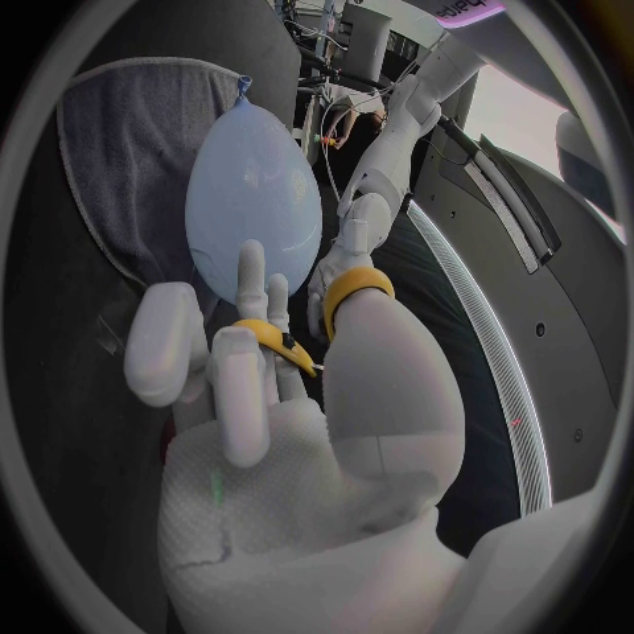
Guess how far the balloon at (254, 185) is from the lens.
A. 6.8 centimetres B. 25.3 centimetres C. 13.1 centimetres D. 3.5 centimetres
C
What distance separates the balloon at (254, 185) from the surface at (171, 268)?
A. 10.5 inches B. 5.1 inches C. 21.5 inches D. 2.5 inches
B
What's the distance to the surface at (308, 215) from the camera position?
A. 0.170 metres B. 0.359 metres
A
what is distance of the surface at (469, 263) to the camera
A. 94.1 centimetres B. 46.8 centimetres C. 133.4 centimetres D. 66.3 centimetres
C
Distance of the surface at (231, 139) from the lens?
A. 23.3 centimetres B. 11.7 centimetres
B
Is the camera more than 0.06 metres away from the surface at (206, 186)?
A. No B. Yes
B
